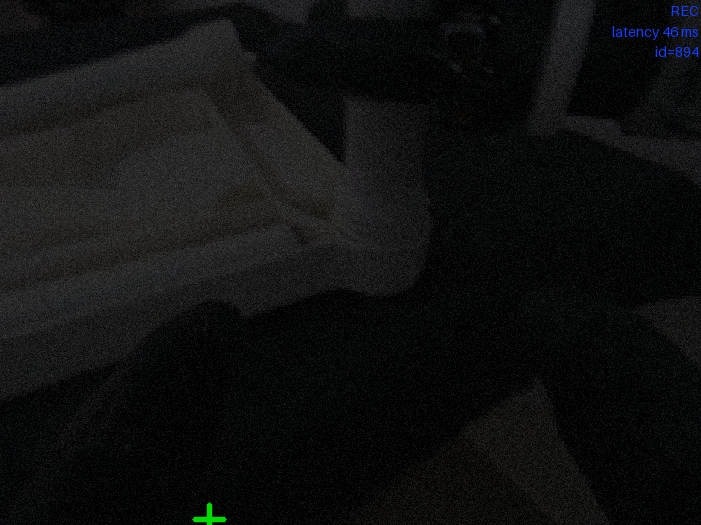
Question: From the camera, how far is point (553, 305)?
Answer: That's 0.079 meters.

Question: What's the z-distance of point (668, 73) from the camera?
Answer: Looks like 0.117 meters.

